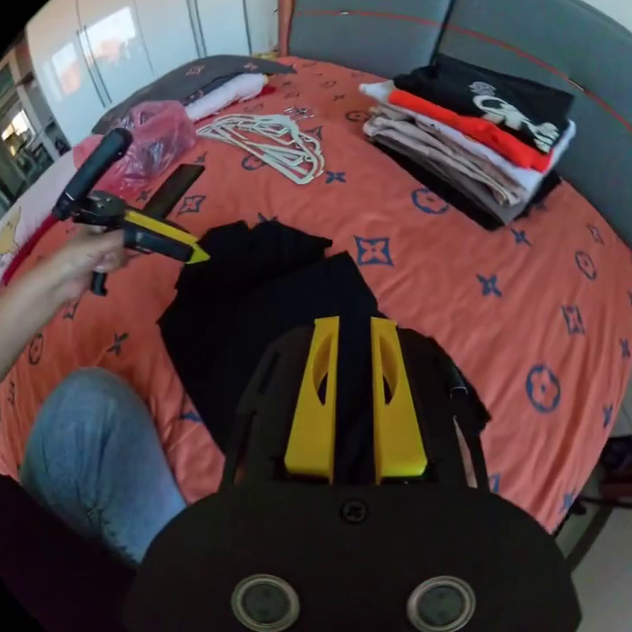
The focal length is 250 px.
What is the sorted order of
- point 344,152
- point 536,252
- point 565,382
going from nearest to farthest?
1. point 565,382
2. point 536,252
3. point 344,152

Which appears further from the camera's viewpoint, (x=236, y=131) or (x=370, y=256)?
(x=236, y=131)

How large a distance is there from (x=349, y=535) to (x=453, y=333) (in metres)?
0.34

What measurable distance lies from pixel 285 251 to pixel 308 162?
25.5 centimetres

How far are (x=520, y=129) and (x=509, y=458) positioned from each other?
507 mm

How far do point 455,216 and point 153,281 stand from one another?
1.902 ft

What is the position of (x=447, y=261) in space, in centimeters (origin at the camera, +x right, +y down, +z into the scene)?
(21.9, -9.2, 36.8)

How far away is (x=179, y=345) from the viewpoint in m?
0.32

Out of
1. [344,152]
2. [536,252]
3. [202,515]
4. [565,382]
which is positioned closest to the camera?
[202,515]

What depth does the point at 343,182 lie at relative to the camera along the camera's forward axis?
452 millimetres

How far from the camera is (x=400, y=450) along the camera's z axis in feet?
0.19

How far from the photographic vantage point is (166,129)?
484 mm

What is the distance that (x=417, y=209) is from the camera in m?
0.42

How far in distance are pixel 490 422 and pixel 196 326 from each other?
431mm

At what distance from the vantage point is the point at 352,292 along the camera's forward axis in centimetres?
34.7

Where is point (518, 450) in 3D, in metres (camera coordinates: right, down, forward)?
(0.279, 0.192, 0.238)

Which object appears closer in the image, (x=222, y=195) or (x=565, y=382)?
(x=565, y=382)

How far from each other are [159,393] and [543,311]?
0.64 m

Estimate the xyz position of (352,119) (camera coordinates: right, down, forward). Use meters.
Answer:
(0.087, -0.557, 0.563)

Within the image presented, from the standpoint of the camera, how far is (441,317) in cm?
33.2

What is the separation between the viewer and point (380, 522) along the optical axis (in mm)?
40

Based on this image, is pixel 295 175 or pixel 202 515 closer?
pixel 202 515

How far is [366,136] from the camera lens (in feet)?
1.71
